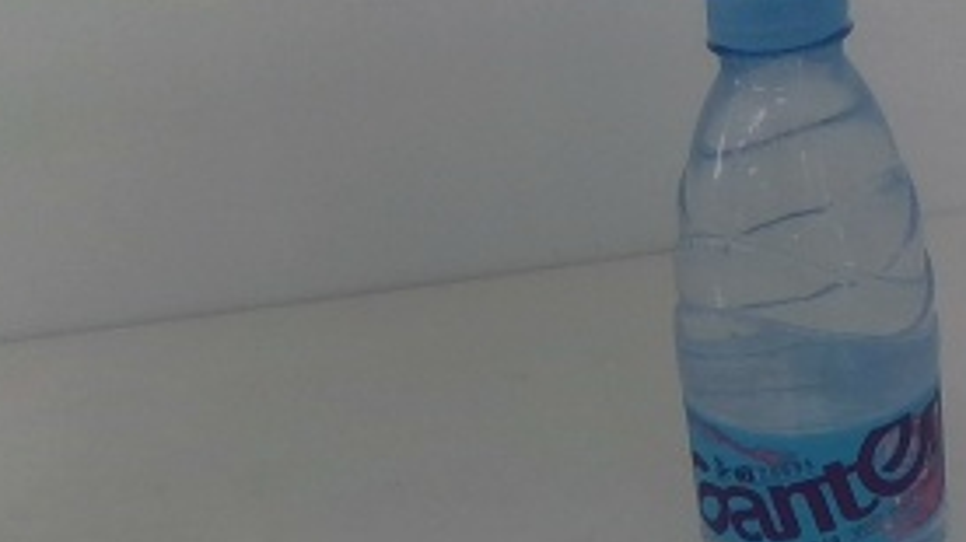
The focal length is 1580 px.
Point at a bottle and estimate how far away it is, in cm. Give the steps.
Position in the image: (803, 264)
Opposite edges: (681, 293), (933, 281)
Apparent size = √((933 - 681)² + (293 - 281)²) = 252 px
True size ≈ 6.0 cm
Distance = focal length × true size / apparent size = 1580 × 6.0 / 252 = 37.6 cm
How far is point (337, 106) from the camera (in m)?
0.609
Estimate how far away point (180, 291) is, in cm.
65.3
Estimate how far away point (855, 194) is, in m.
0.365
